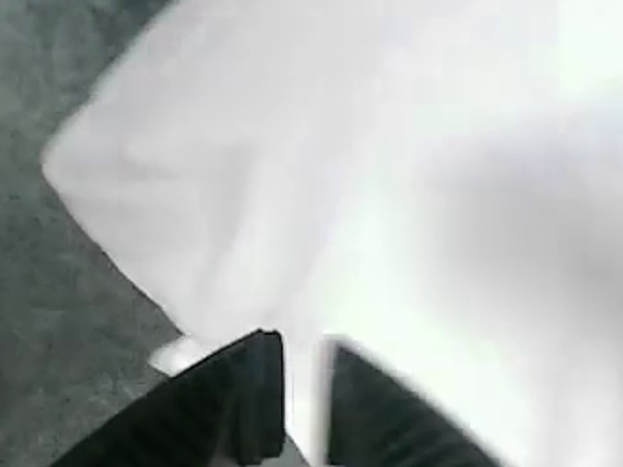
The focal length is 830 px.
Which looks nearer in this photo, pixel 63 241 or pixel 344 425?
pixel 344 425

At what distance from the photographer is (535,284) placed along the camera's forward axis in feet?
0.70

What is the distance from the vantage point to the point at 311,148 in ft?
0.67

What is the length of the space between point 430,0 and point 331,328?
88 millimetres

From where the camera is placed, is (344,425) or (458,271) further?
(458,271)

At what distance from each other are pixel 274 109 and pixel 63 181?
5.7cm

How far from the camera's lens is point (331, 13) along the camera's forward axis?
0.636 feet

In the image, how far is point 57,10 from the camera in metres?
0.20

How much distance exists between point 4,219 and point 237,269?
6.0 cm

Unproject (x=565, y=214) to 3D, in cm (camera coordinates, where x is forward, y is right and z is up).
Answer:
(20.8, 6.4, 0.5)

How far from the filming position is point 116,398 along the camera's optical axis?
0.767 feet

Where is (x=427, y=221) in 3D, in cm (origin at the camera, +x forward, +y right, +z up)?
(21.1, 3.0, 0.3)

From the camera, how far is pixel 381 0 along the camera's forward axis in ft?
0.63

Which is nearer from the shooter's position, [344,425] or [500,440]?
[344,425]

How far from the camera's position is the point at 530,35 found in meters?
0.19

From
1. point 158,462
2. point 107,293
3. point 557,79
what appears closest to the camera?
point 158,462

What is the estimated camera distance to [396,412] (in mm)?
113

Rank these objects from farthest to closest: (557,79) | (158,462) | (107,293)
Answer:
(107,293), (557,79), (158,462)

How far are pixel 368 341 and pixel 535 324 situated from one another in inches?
1.76

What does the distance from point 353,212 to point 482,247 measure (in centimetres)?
3.5

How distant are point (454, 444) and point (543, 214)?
115mm

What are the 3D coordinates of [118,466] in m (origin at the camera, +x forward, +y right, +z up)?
(0.100, -0.023, -0.028)

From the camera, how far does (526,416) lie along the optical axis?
8.91 inches
